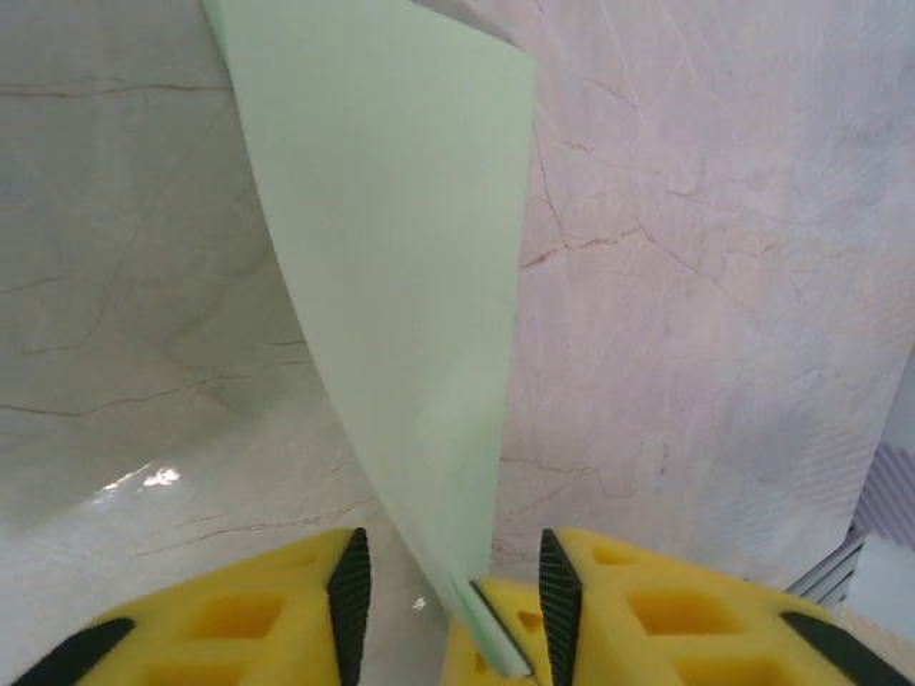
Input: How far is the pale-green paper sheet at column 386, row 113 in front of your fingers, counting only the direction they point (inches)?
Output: 2.2 inches
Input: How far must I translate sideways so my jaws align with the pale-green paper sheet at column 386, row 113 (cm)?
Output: left: 1.3 centimeters
